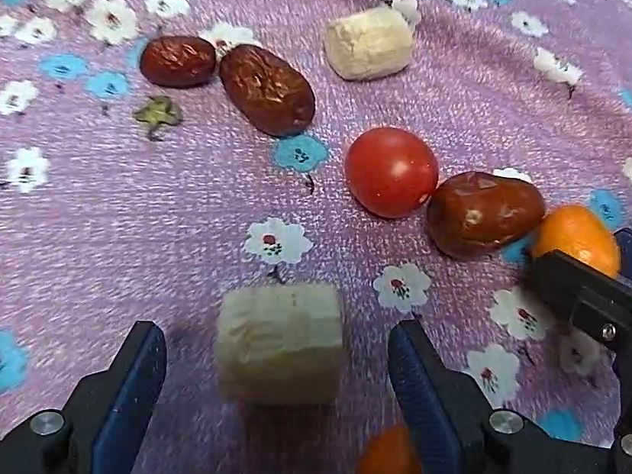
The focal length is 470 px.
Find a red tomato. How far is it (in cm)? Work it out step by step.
Pixel: (390, 164)
Edge pixels: (357, 137), (423, 204)
Size in the image = √((423 - 357)² + (204 - 137)²) = 94 px
Real size ≈ 3.1 cm
Distance from the camera = focal length × real size / size in the image = 470 × 3.1 / 94 = 15.5 cm
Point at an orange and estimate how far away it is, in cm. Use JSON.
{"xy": [568, 229], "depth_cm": 13.9}
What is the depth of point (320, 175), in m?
0.171
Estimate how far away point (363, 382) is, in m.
0.133
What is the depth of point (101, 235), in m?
0.151
